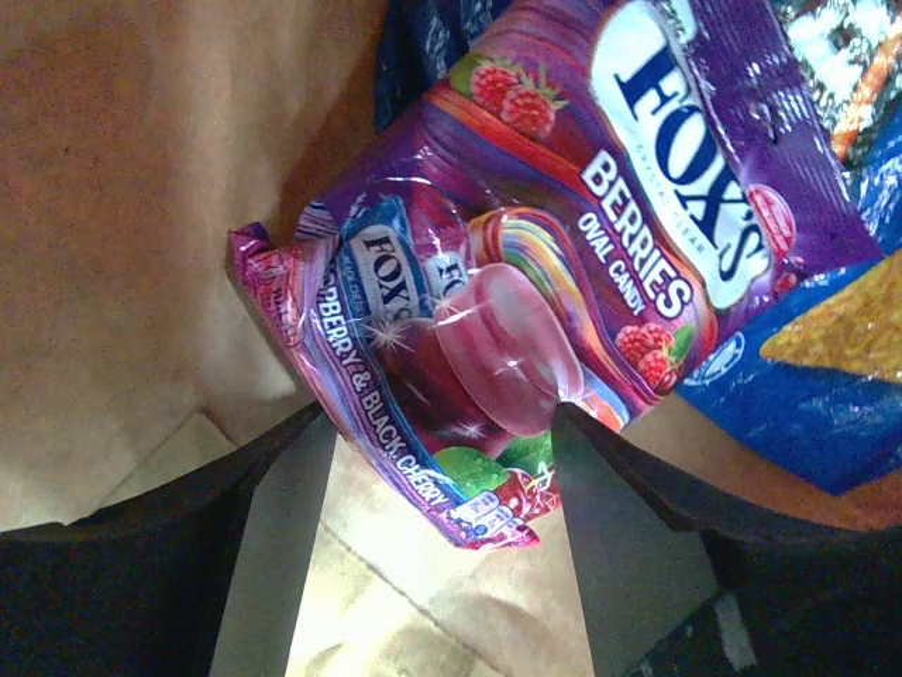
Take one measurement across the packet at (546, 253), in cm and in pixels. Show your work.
Real size: about 13.5 cm
Opposite edges: (338, 425), (790, 54)
Size in pixels = sqrt((790 - 338)^2 + (425 - 54)^2) = 585 px
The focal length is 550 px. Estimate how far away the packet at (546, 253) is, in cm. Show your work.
Depth = focal length * real size / size in pixels = 550 * 13.5 / 585 = 12.7 cm
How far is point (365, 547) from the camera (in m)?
0.158
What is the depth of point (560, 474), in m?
0.142
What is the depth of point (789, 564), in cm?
4.7
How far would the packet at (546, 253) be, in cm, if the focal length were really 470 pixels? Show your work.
Depth = focal length * real size / size in pixels = 470 * 13.5 / 585 = 10.8 cm
